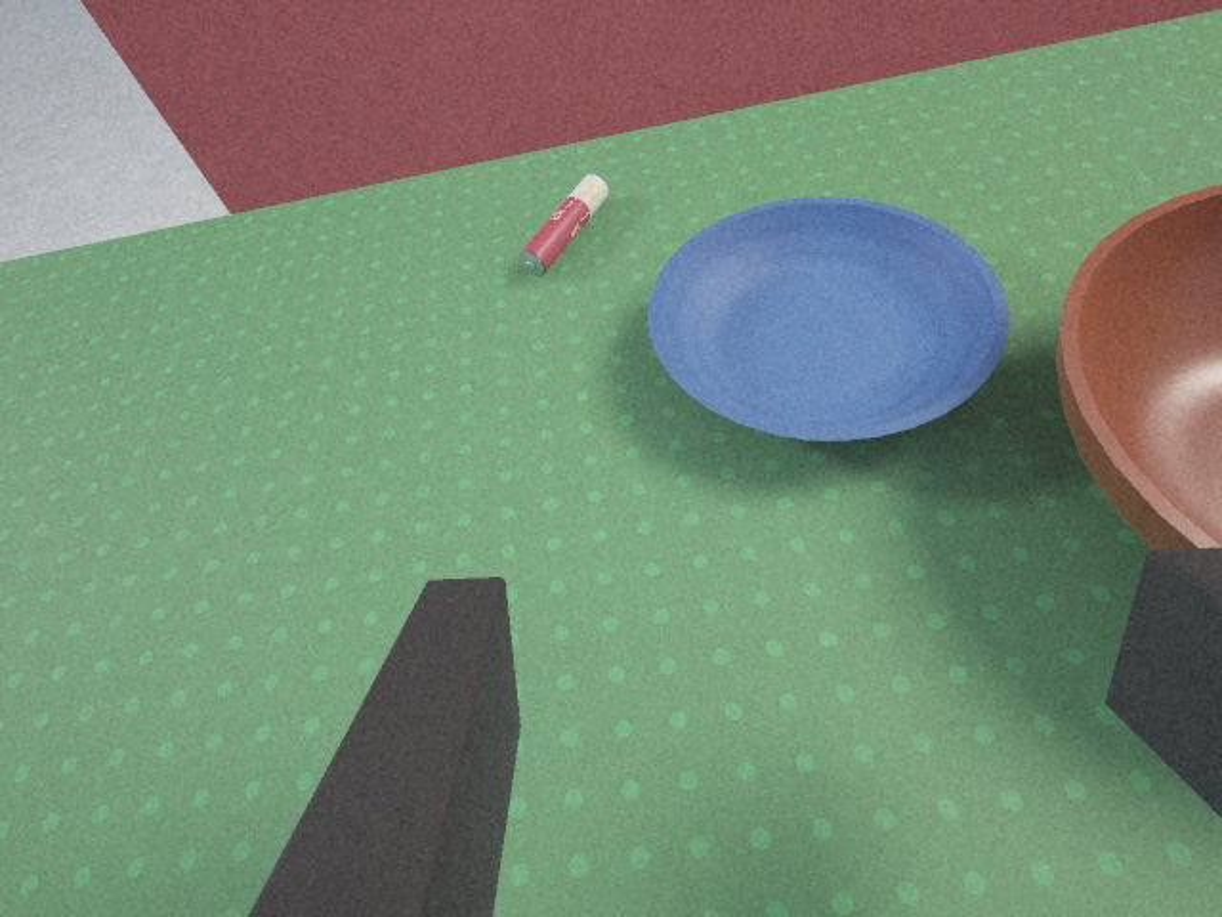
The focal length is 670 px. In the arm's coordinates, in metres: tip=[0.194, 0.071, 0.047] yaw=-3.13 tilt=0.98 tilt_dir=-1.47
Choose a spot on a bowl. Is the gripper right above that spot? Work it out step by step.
Bowl: pixel (827, 318)
Going straight down, the gripper lands at: (787, 743)
Error right in the image ≈ 0.031 m
Error up in the image ≈ 0.112 m
Image right, in the arm's axes = (cos(yaw), sin(yaw)) = (cos(-3.13), sin(-3.13)) = (-1.000, -0.012)
Image up, in the arm's axes = (-sin(yaw), cos(yaw)) = (0.012, -1.000)
Move = error right · image right + error up · image up = 0.031 · (-1.000, -0.012) + 0.112 · (0.012, -1.000) = (-0.030, -0.112) m
Goal = tip + move = (0.194, 0.071) + (-0.030, -0.112) = (0.164, -0.041) m
Distance to move = √((-0.030)² + (-0.112)²) = 0.116 m
Lined up (within 0.02 m)? 0.116 ≥ 0.02, so no
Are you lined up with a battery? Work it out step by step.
Battery: pixel (564, 226)
Going straight down, the gripper lands at: (787, 743)
Error right in the image ≈ -0.045 m
Error up in the image ≈ 0.165 m
Image right, in the arm's axes = (cos(yaw), sin(yaw)) = (cos(-3.13), sin(-3.13)) = (-1.000, -0.012)
Image up, in the arm's axes = (-sin(yaw), cos(yaw)) = (0.012, -1.000)
Move = error right · image right + error up · image up = -0.045 · (-1.000, -0.012) + 0.165 · (0.012, -1.000) = (0.047, -0.164) m
Goal = tip + move = (0.194, 0.071) + (0.047, -0.164) = (0.241, -0.093) m
Distance to move = √(0.047² + (-0.164)²) = 0.171 m
Lined up (within 0.02 m)? 0.171 ≥ 0.02, so no
